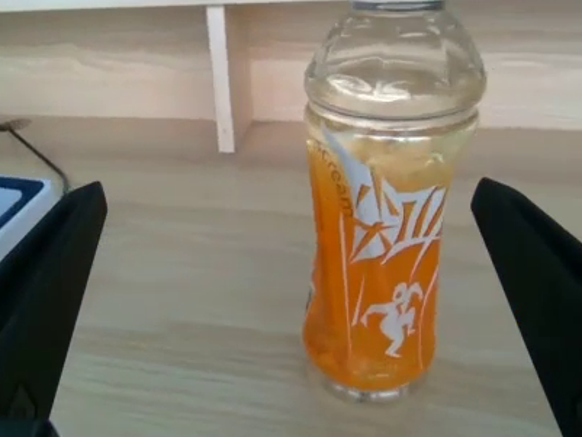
nearer the camera? the surface at (214, 215) or the surface at (211, 312)
1: the surface at (214, 215) 2: the surface at (211, 312)
2

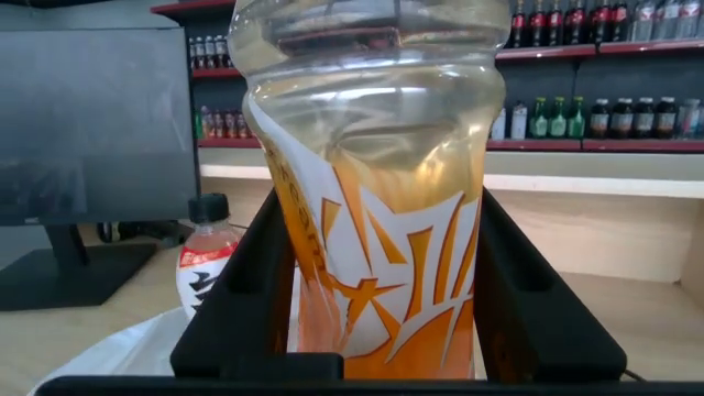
nearer the camera? the surface at (146, 251) or the surface at (554, 221)
1: the surface at (146, 251) 2: the surface at (554, 221)
2

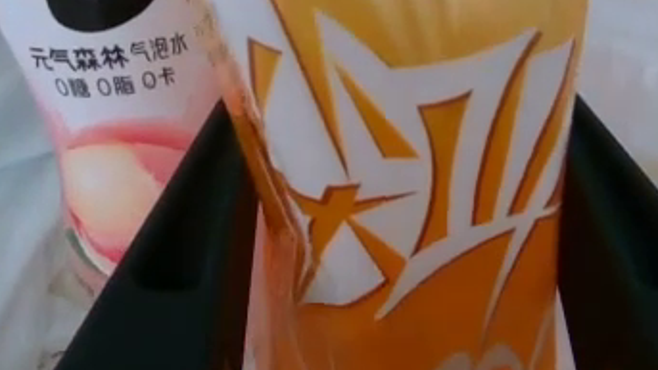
nearer the camera? the surface at (630, 211) or the surface at (112, 50)
1: the surface at (630, 211) 2: the surface at (112, 50)
1

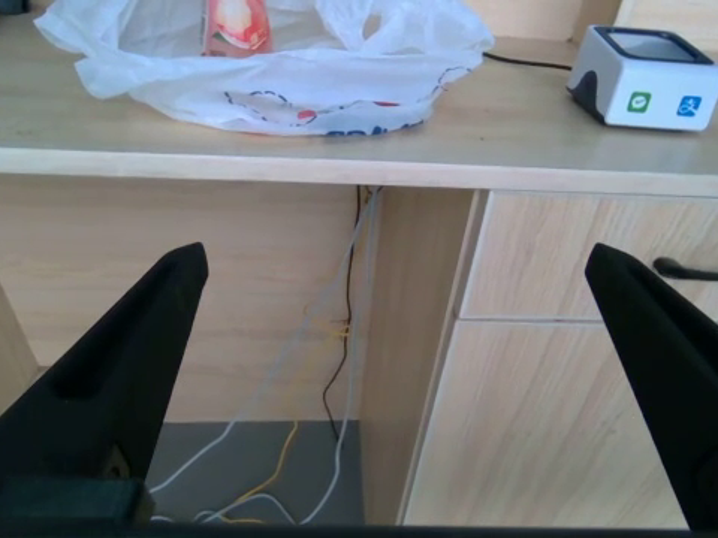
nearer the camera? the surface at (290, 290) or the surface at (492, 269)
1: the surface at (492, 269) 2: the surface at (290, 290)
1

